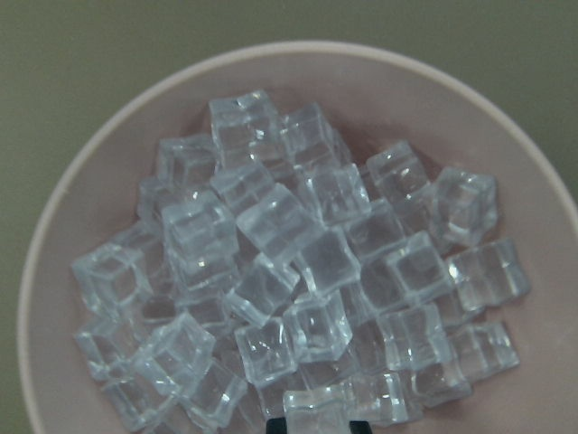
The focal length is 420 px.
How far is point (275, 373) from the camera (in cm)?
17.8
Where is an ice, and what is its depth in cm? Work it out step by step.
Pixel: (265, 350)
Edges: (257, 328), (275, 380)
Apparent span = √((275 − 257)² + (380 − 328)²) = 55 px
True span ≈ 2.3 cm
Depth = focal length × true span / apparent span = 420 × 2.3 / 55 = 17.6 cm
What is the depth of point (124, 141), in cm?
15.7
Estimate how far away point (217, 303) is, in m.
0.180
